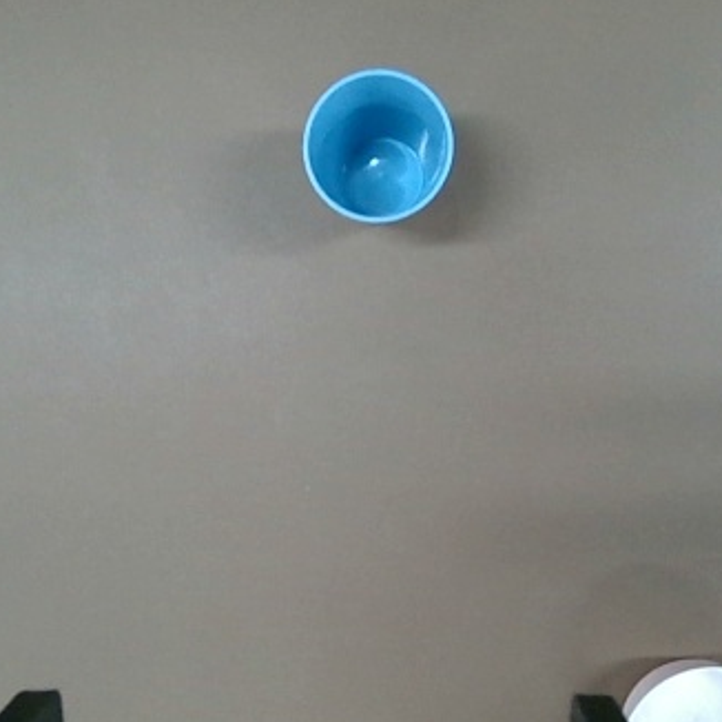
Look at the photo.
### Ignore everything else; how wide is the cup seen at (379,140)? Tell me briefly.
roughly 8.6 cm

